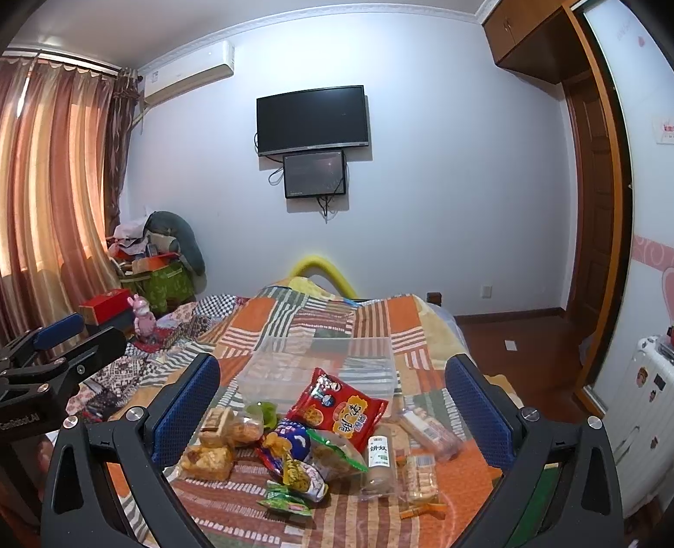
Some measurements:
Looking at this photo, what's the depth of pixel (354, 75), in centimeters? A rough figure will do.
About 143 centimeters
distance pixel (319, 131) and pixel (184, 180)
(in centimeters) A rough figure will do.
About 107 centimeters
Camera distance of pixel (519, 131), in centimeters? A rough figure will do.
About 140 centimeters
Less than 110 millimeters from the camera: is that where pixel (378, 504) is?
No
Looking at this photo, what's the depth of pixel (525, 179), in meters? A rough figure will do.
About 1.49 meters
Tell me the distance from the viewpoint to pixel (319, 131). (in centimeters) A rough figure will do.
About 150 centimeters
